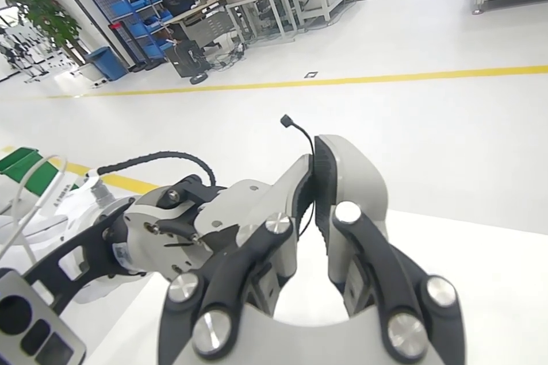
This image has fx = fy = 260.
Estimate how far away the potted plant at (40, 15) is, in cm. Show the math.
Actual size ≈ 58.5 cm
Endpoints: (32, 24), (55, 0)
Size in pixels = √((55 - 32)² + (24 - 0)²) = 33 px
Distance from the camera = focal length · actual size / size in pixels = 260 · 58.5 / 33 = 460.9 cm
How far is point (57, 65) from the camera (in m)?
6.308
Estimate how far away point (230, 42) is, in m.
4.480
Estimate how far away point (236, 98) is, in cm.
279.4
